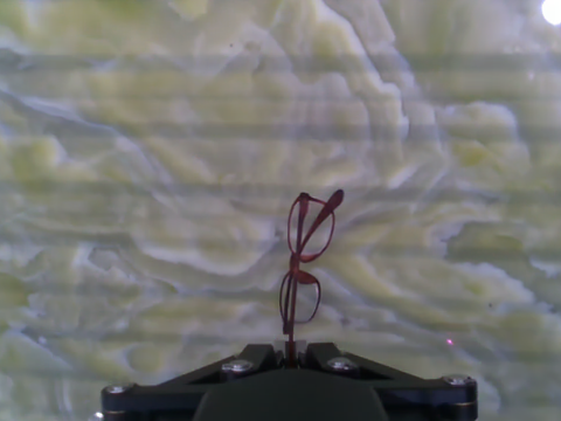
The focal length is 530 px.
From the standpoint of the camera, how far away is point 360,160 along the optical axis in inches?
12.54

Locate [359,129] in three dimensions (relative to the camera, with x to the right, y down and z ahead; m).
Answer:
(0.047, -0.048, 0.310)

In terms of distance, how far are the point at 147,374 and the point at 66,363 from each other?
64 mm

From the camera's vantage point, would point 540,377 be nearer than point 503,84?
No

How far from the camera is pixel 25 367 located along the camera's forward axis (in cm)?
42.5

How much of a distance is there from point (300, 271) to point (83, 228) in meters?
0.150

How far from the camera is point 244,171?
1.087ft

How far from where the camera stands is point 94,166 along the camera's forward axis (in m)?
0.343

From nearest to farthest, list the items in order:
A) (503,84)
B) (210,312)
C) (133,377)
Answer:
1. (503,84)
2. (210,312)
3. (133,377)

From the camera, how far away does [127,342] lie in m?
0.402

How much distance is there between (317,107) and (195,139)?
7.8 centimetres

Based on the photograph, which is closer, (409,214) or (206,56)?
(206,56)

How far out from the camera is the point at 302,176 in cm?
32.7

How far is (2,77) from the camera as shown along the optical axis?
0.326 metres

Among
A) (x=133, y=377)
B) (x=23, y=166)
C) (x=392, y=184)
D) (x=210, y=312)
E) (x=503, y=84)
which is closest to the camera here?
(x=503, y=84)

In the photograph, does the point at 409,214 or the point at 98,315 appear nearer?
the point at 409,214

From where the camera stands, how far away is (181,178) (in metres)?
0.339

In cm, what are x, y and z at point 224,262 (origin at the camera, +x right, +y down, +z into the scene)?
(-3.8, 3.5, 36.2)

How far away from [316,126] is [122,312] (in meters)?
0.200

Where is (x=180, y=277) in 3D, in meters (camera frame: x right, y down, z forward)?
(-0.070, 0.047, 0.372)

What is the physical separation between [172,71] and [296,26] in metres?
0.077

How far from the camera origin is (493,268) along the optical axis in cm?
33.7

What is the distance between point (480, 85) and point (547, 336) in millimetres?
180
